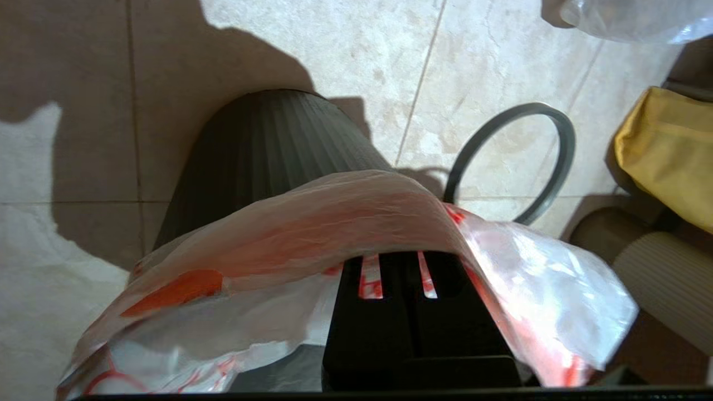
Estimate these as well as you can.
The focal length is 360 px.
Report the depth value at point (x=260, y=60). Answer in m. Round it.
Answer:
0.36 metres
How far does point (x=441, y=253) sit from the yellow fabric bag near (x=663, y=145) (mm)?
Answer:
722 millimetres
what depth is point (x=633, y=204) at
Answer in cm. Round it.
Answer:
81 centimetres
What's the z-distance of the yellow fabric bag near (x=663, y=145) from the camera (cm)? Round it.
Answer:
61 centimetres
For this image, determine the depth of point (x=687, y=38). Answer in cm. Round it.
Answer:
36 centimetres
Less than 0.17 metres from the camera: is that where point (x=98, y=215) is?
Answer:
no
